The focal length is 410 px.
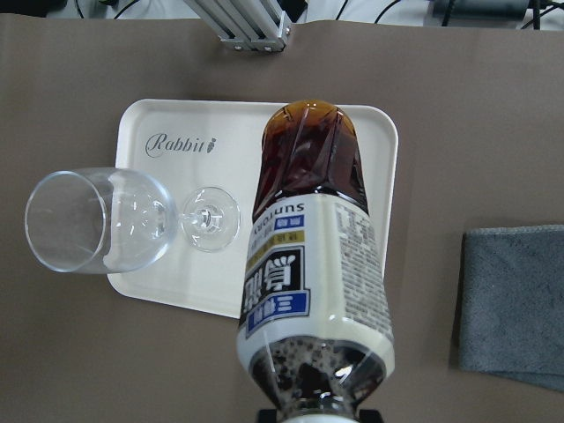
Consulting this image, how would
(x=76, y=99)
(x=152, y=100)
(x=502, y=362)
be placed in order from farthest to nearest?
(x=76, y=99), (x=152, y=100), (x=502, y=362)

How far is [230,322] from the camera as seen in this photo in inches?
17.03

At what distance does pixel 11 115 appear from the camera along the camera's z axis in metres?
0.527

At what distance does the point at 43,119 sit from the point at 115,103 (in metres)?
0.109

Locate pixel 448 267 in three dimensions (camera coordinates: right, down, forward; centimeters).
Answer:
(15.1, 5.2, 37.1)

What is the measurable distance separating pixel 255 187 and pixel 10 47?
1.283 ft

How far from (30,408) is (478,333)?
531mm

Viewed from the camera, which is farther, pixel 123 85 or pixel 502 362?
pixel 123 85

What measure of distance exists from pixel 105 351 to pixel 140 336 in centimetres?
5.3

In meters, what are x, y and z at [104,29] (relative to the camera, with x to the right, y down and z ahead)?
(-0.213, -0.216, 0.485)

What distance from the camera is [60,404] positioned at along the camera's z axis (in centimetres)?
49.6

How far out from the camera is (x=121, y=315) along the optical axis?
47.3 cm

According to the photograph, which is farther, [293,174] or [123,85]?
[123,85]

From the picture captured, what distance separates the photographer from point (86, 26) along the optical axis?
493 millimetres

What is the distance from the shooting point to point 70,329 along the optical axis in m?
0.494

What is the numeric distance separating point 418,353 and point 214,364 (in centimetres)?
21.0

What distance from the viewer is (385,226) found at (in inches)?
15.05

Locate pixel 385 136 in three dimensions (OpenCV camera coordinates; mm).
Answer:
(97, -70, 386)

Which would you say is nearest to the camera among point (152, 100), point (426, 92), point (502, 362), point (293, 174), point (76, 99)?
point (293, 174)

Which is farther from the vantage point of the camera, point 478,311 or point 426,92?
point 426,92

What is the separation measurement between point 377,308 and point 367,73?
29.8cm

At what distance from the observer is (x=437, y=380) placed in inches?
14.63

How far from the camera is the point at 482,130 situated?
364mm
